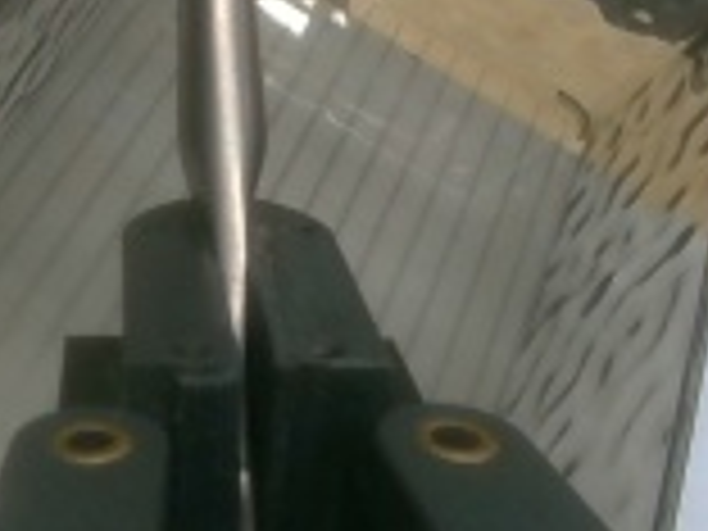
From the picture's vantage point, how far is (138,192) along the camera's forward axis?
25.7 centimetres

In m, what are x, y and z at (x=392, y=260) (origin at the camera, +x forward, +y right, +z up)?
(0.283, 0.009, 0.001)

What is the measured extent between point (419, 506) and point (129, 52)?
230mm

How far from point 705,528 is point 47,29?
0.216 metres

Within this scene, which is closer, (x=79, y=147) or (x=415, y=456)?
(x=415, y=456)

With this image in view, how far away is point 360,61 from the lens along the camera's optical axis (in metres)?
0.309

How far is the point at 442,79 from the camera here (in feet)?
1.053

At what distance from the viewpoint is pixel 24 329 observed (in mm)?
228

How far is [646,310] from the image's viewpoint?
0.781 feet

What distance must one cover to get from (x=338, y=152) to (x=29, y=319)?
0.106 m

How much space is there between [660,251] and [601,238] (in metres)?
0.036

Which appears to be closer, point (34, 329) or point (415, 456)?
point (415, 456)

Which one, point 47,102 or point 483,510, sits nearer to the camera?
point 483,510

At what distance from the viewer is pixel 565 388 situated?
0.250m

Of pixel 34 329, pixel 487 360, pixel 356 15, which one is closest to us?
pixel 34 329

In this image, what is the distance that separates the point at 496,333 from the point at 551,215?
0.048 meters

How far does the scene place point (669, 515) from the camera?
191 mm

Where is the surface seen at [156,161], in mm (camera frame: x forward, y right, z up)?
(263, -53, 28)

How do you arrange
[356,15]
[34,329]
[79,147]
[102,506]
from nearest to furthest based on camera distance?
[102,506]
[34,329]
[79,147]
[356,15]

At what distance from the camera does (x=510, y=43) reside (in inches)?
12.89

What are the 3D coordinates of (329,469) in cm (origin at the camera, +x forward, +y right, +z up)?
(8.0, -0.2, -1.6)

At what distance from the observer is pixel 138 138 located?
0.865ft
